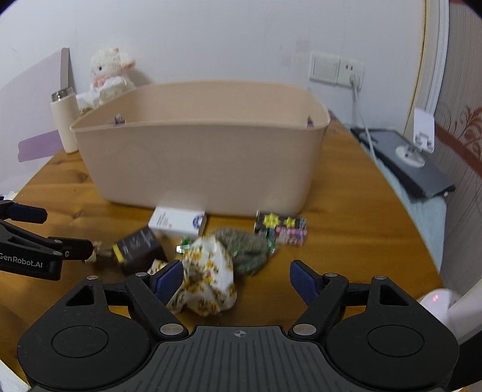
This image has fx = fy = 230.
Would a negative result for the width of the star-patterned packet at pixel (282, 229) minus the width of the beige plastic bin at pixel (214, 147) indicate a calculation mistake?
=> no
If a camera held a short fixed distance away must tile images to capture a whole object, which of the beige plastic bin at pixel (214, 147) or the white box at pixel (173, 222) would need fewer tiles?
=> the white box
